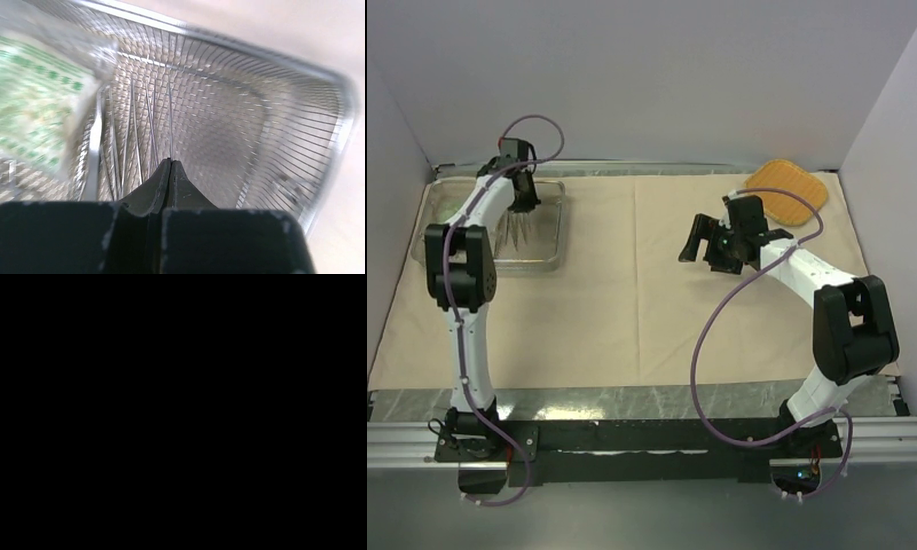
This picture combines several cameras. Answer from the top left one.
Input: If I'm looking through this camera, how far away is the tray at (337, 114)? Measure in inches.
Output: 5.1
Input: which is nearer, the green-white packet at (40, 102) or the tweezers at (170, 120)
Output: green-white packet
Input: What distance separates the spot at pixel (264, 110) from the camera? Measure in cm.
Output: 19.4
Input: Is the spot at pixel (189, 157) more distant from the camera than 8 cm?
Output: yes
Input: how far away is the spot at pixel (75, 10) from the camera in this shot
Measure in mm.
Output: 152
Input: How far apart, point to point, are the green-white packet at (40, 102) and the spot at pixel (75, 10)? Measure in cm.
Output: 6.9
